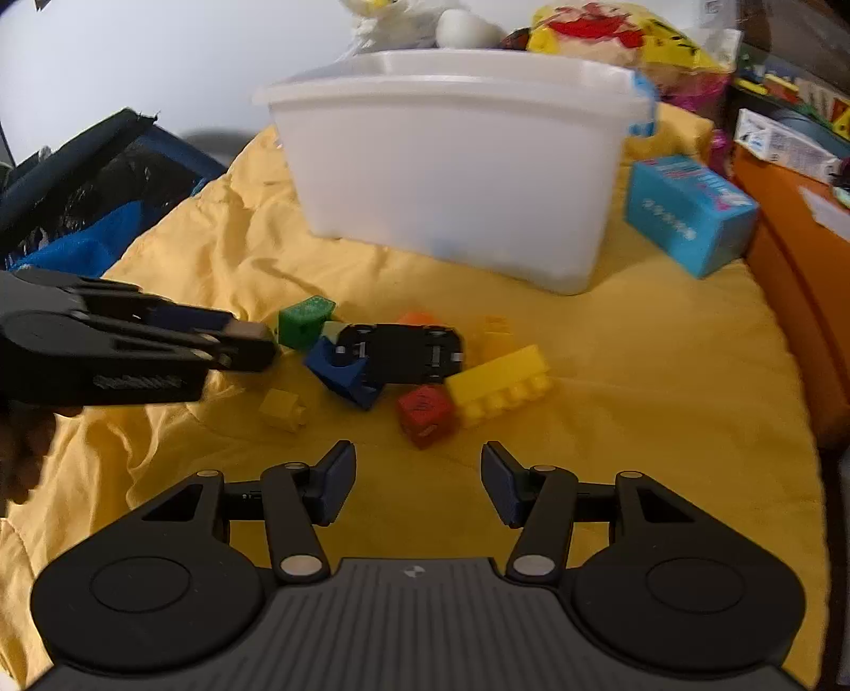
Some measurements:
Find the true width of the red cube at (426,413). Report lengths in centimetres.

Around 3 cm, I'd say.

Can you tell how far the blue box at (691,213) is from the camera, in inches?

Depth: 10 in.

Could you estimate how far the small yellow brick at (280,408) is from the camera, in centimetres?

It's about 19 cm away.

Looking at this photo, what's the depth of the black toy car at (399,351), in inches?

About 8 in from the camera.

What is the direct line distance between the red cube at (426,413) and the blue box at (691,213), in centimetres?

Straight line: 26 cm.

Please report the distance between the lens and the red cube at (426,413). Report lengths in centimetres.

Roughly 18 cm from the viewpoint.

